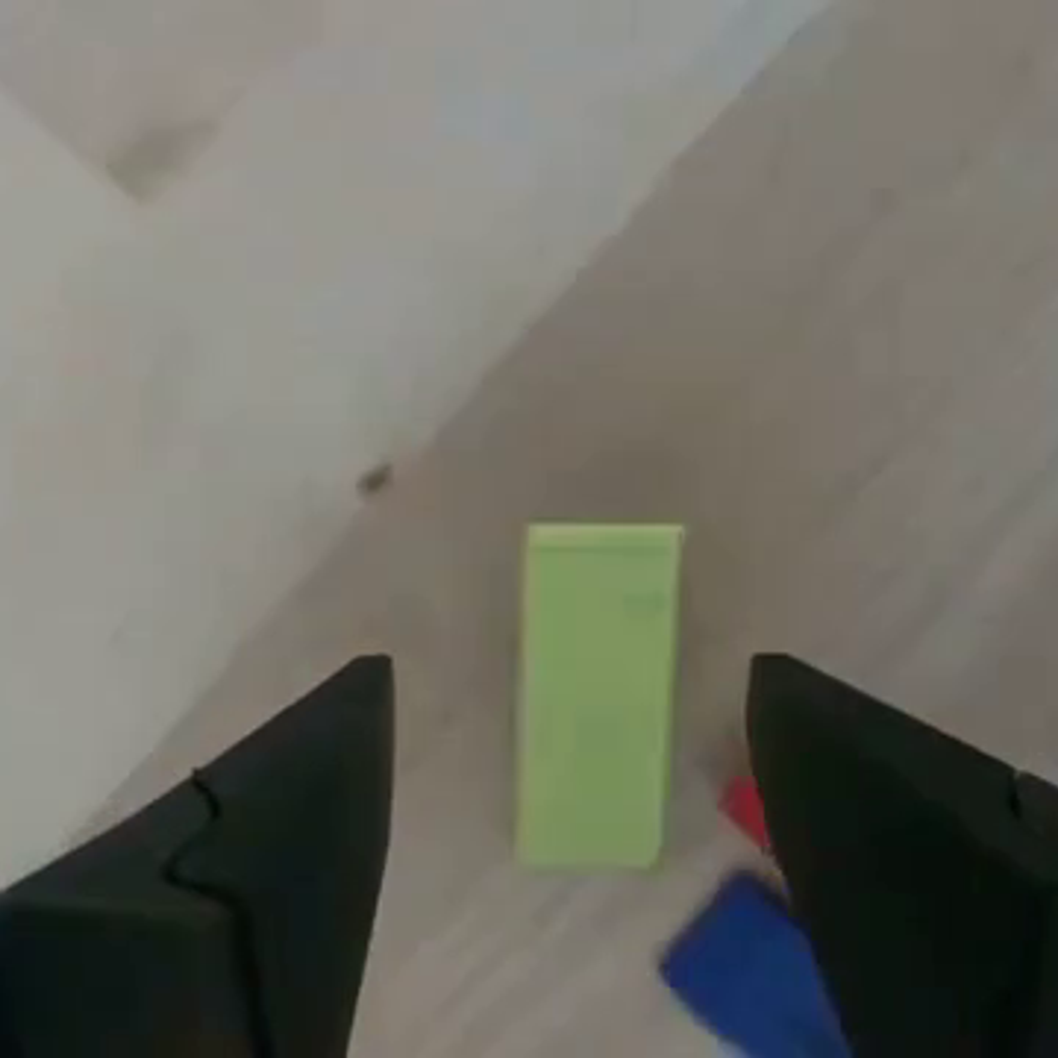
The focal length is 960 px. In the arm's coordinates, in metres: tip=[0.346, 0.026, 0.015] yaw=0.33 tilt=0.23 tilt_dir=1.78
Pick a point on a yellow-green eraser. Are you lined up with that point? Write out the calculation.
Yellow-green eraser: pixel (603, 697)
Spot straight below the gripper: (560, 660)
Gap right in the image ≈ 0.006 m
Gap up in the image ≈ -0.005 m
Image right, in the arm's axes = (cos(yaw), sin(yaw)) = (cos(0.33), sin(0.33)) = (0.946, 0.324)
Image up, in the arm's axes = (-sin(yaw), cos(yaw)) = (-0.324, 0.946)
Move = gap right * image right + gap up * image up = 0.006 * (0.946, 0.324) + (-0.005) * (-0.324, 0.946) = (0.007, -0.003) m
Target = tip + move = (0.346, 0.026) + (0.007, -0.003) = (0.353, 0.023) m
Length of the move = sqrt(0.007^2 + (-0.003)^2) = 0.008 m
Lined up (within 0.02 m)? 0.008 < 0.02, so yes
